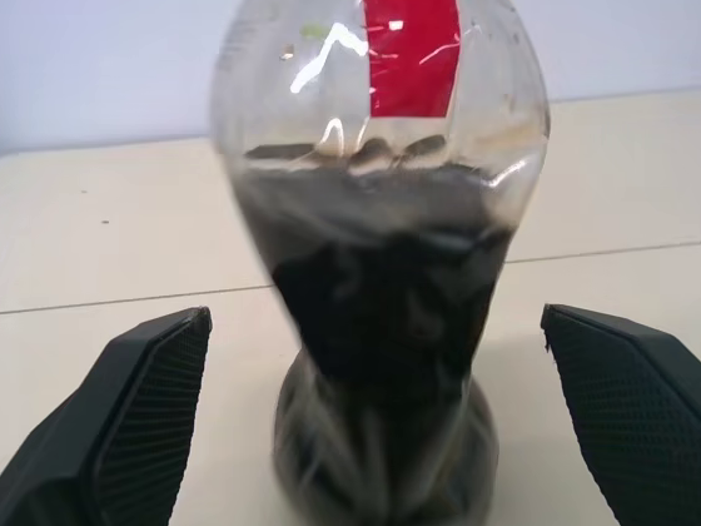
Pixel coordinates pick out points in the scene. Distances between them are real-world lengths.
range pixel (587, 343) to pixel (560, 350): 1.0 centimetres
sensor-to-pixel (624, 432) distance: 7.5 centimetres
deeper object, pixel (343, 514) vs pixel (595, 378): pixel (343, 514)
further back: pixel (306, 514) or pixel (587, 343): pixel (306, 514)
